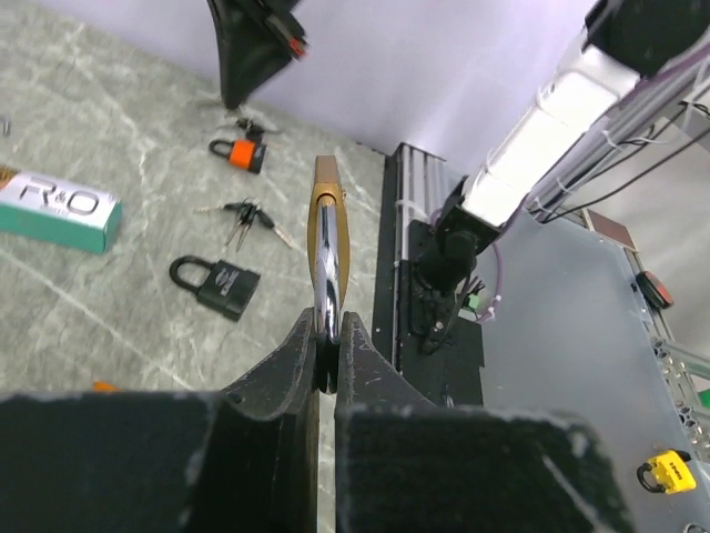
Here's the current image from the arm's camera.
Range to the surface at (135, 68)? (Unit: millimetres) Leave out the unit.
608
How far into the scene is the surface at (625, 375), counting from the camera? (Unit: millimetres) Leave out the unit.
679
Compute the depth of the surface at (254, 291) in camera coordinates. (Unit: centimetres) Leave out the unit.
48.6
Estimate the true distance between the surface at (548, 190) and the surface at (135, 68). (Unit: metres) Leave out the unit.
0.715
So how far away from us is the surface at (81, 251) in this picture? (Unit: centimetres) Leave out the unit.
42.8
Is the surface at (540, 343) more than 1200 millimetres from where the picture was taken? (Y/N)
N
